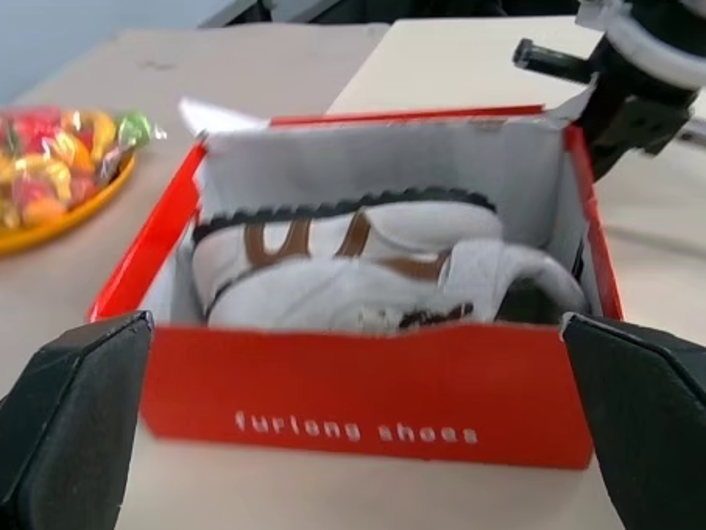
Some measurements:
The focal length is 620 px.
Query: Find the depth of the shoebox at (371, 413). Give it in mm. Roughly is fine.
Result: 245 millimetres
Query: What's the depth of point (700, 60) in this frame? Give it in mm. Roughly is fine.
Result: 289 millimetres
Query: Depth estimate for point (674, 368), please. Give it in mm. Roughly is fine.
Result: 75 millimetres
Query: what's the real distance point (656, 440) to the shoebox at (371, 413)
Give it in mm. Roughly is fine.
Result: 174 millimetres
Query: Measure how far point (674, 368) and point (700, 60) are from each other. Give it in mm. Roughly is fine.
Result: 265 millimetres
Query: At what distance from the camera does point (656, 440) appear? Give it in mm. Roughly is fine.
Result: 78 millimetres
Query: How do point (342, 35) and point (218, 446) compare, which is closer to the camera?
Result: point (218, 446)
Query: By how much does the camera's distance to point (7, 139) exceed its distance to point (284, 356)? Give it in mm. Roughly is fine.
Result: 219 millimetres
